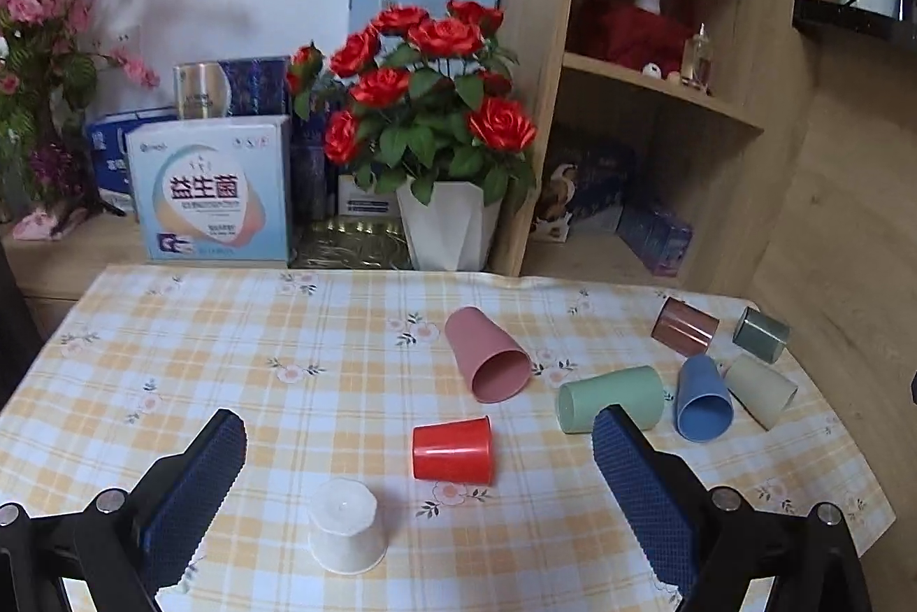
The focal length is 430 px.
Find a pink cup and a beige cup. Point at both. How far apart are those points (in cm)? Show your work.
Pink cup: at (486, 354), depth ≈ 42.1 cm
Beige cup: at (760, 391), depth ≈ 41.9 cm
Gap in the image plane ≈ 38.8 cm
Depth gap = 42.1 - 41.9 = 0.2 cm
Straight-line distance = √(gap in the image plane² + depth gap²) = √(38.8² + 0.2²) = 38.8 cm
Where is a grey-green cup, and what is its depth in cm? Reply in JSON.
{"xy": [762, 333], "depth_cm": 52.7}
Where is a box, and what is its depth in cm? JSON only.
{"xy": [213, 189], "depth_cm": 61.8}
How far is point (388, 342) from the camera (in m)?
0.521
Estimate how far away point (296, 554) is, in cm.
28.8
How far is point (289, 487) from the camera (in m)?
0.341
